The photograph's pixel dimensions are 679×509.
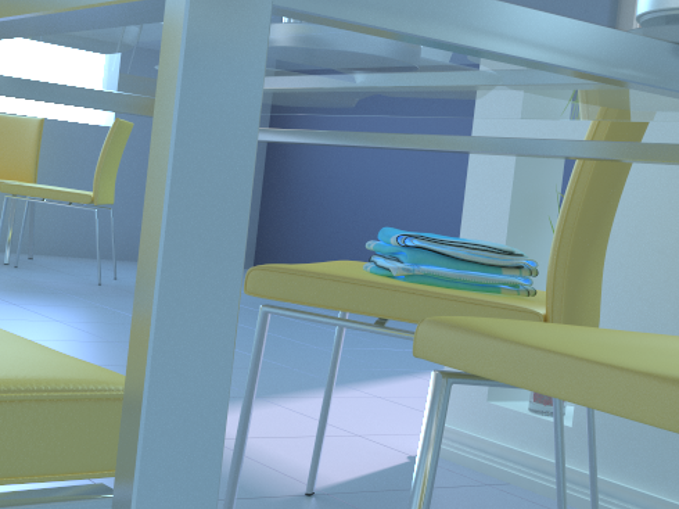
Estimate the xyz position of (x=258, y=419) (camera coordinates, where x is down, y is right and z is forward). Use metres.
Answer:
(0.34, -0.17, 2.56)

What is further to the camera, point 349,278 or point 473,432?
point 473,432

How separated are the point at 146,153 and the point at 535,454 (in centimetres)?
475

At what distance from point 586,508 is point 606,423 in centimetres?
15

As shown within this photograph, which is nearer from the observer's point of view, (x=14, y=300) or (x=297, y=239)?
(x=14, y=300)

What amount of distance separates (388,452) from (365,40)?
1.69 meters

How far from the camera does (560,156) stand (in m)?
1.11

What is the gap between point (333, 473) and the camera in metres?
2.14

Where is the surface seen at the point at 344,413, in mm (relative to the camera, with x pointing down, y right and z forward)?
(355, 10, 2745)

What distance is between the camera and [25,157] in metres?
5.93

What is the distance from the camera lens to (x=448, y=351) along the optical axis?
1.10 m

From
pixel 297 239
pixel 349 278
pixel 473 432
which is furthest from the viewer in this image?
pixel 297 239

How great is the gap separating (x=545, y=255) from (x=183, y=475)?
202 centimetres

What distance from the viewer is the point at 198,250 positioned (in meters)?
0.39

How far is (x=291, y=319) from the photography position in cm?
462

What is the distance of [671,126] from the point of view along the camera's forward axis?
2011 mm

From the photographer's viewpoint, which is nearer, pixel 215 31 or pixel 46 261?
pixel 215 31

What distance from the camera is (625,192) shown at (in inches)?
81.8

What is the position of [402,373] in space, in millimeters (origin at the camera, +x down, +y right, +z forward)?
(338, 178, 3500)

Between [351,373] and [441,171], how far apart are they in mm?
2601

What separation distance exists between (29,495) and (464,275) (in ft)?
3.60

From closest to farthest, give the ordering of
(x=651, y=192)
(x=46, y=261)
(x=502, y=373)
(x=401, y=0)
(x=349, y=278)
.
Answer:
(x=401, y=0) → (x=502, y=373) → (x=349, y=278) → (x=651, y=192) → (x=46, y=261)

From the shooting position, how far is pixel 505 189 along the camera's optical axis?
2.31 metres
